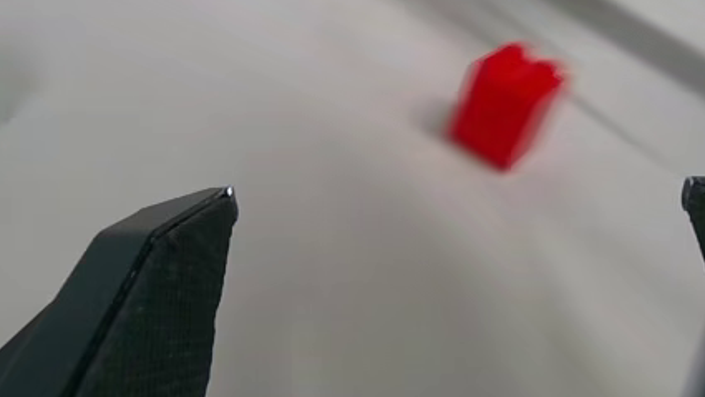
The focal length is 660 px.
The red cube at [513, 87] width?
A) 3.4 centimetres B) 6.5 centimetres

A

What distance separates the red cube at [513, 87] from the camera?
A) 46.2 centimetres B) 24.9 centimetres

B

